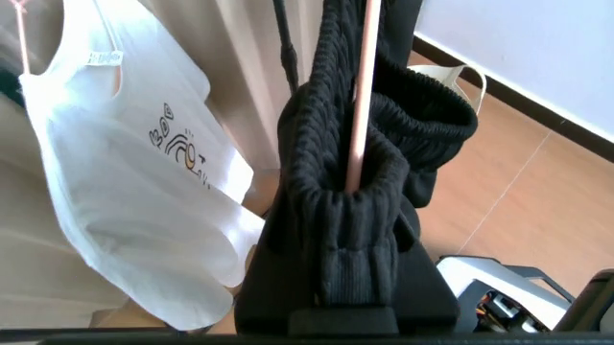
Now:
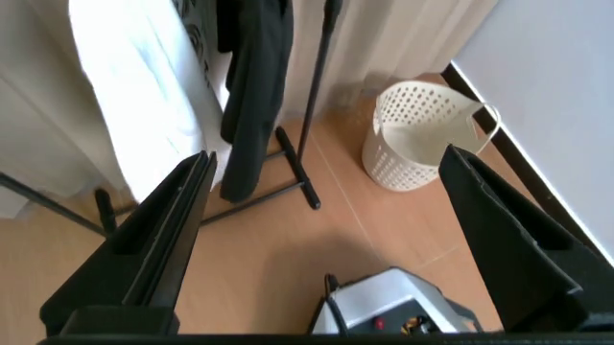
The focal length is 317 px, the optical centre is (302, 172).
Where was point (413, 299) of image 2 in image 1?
[475, 280]
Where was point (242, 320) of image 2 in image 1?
out of view
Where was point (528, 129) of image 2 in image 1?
[515, 68]
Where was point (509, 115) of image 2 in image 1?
[492, 61]
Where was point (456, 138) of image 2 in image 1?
hidden
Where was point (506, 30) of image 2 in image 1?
out of view
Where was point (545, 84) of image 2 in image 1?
[513, 21]
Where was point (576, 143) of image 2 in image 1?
[567, 63]
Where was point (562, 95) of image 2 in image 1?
[534, 25]
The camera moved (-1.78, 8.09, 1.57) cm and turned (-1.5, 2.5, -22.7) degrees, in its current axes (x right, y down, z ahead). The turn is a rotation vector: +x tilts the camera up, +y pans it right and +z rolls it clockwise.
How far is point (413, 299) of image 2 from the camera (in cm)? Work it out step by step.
Same point in image 1: (475, 280)
Lens distortion: small
With the camera's turn undone = (475, 280) rotated by (1.5, -2.5, 22.7) degrees = (405, 323)
Shift in y = 323 - 299 = 24 px
Pixels from centre = 323 - 172 = 151 px
Depth = (focal length * move down - pixels from centre * move ahead) / shift = (317 * 8.09 - 151 * 1.57) / 24 = (2564.53 - 237.07) / 24 = 2327.46 / 24 = 97.0 cm
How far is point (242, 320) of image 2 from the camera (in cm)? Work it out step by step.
Same point in image 1: out of view, so can't triangulate
Depth ≈ 111.5 cm
